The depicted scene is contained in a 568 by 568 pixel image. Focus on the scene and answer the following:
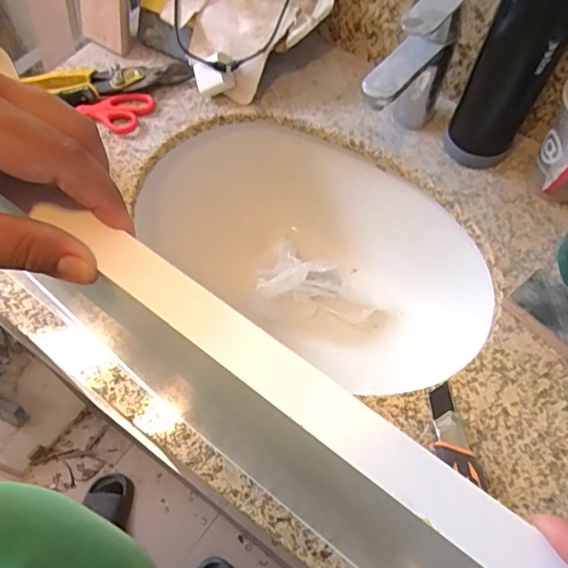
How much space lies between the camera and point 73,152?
0.686ft

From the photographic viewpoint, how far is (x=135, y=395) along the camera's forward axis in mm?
498

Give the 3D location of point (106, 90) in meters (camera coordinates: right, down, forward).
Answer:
(-0.243, -0.259, 0.702)

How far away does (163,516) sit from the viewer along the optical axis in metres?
1.227

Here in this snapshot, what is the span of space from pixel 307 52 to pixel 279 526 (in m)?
0.649

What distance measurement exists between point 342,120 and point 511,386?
15.71 inches

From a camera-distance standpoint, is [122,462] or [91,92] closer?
[91,92]

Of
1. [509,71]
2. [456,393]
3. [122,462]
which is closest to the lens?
[456,393]

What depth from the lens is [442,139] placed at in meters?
0.685

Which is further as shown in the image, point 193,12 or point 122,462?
point 122,462

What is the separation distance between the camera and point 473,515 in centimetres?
17.4

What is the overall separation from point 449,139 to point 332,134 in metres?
0.147

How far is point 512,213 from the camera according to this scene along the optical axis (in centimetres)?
63.1

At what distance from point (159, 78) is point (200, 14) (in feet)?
0.314

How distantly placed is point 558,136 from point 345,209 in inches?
10.93

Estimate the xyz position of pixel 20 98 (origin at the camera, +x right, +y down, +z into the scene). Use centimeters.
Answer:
(-10.5, -7.3, 20.3)

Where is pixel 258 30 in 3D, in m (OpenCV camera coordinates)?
(-0.035, -0.323, 0.688)

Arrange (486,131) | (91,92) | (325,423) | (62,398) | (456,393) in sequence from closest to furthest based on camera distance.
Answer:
(325,423), (456,393), (486,131), (91,92), (62,398)

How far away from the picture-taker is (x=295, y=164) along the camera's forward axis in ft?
2.450

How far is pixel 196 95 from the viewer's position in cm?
72.2

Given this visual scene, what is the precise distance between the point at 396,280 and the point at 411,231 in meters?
0.075

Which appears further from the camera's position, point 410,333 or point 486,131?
point 410,333

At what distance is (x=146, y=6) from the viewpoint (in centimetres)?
73.5
